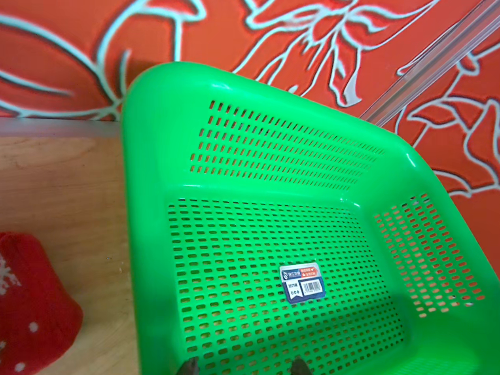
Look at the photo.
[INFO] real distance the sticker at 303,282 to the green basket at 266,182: 10.3 cm
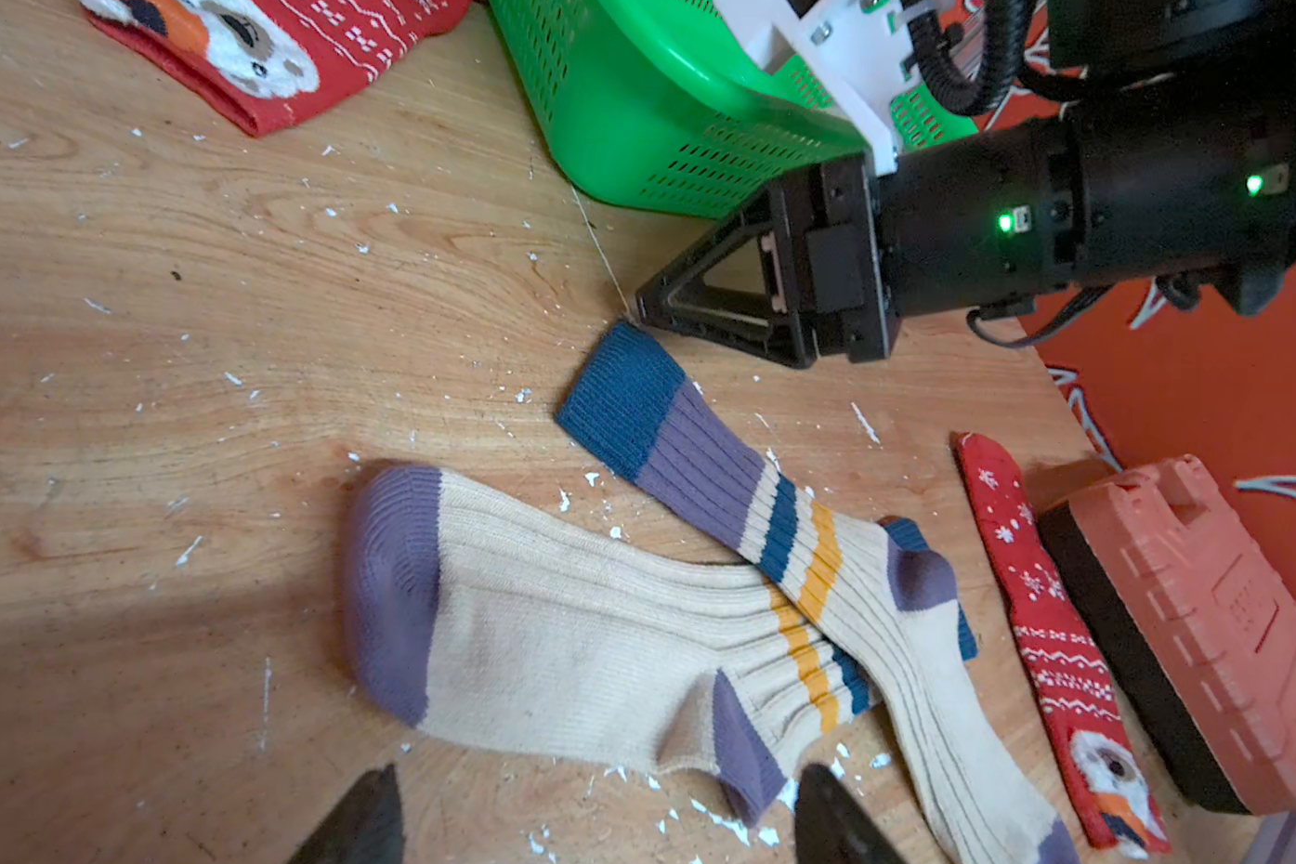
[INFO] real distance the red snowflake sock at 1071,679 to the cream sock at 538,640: 34.5 cm
